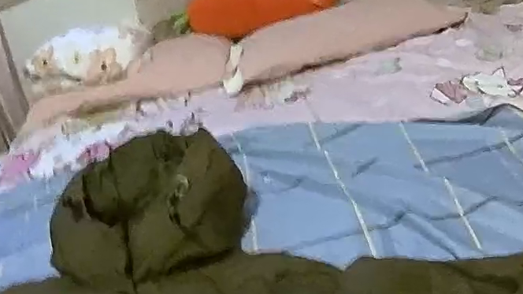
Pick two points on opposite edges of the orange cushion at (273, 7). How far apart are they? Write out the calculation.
Physical size: about 50.1 cm
Edges: (186, 17), (337, 1)
Size in pixels = sqrt((337 - 186)^2 + (17 - 1)^2) = 152 px
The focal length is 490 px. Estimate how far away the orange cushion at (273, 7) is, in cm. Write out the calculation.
Depth = focal length * physical size / size in pixels = 490 * 50.1 / 152 = 161.5 cm
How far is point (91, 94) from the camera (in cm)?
130.5
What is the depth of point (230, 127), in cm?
106.7
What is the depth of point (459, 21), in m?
1.377
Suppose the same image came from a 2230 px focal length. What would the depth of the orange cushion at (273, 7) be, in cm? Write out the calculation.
Depth = focal length * physical size / size in pixels = 2230 * 50.1 / 152 = 735.0 cm
